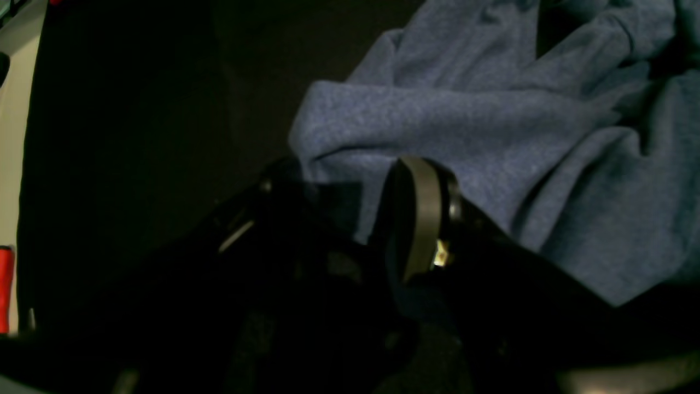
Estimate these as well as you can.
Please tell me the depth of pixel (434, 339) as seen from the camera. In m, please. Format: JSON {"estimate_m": 0.164}
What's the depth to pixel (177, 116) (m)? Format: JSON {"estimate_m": 0.259}
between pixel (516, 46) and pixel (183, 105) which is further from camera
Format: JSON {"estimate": "pixel (183, 105)"}
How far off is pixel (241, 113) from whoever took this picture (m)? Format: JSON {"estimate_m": 0.242}
